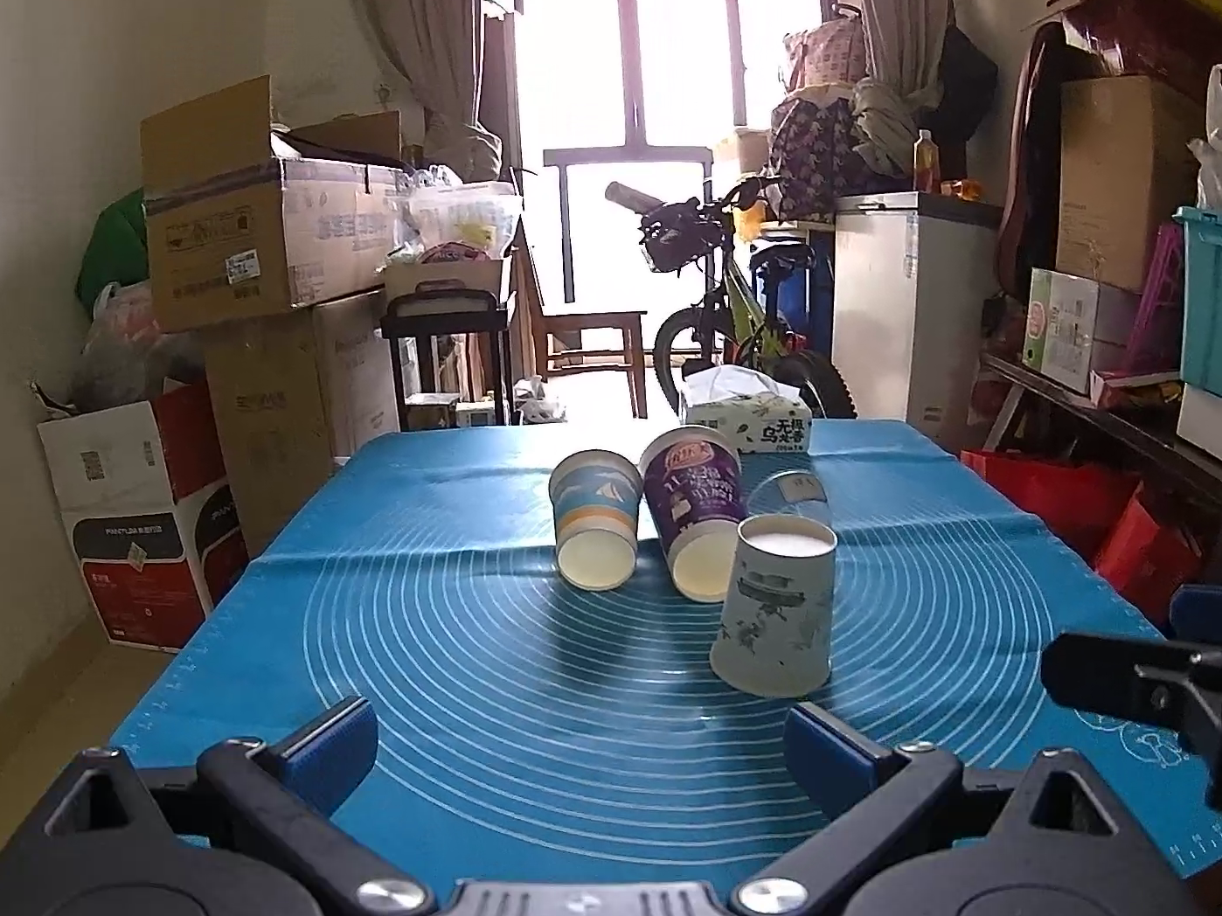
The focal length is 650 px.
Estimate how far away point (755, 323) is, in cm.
128.0
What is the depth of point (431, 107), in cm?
160.1
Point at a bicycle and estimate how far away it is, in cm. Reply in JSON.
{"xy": [693, 230], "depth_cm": 153.4}
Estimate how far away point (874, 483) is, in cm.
57.0
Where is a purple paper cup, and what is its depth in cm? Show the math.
Position in the image: (693, 490)
Edges: (654, 521), (745, 507)
Span in pixels = √((745 - 654)² + (521 - 507)²) = 92 px
Actual span ≈ 6.0 cm
Distance from the camera = focal length · actual span / span in pixels = 650 · 6.0 / 92 = 42.4 cm
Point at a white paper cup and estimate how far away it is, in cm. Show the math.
Position in the image: (595, 487)
Edges: (554, 520), (637, 520)
Span in pixels = 637 - 554 = 83 px
Actual span ≈ 5.3 cm
Distance from the camera = focal length · actual span / span in pixels = 650 · 5.3 / 83 = 41.5 cm
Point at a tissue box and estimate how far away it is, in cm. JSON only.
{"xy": [756, 412], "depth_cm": 62.6}
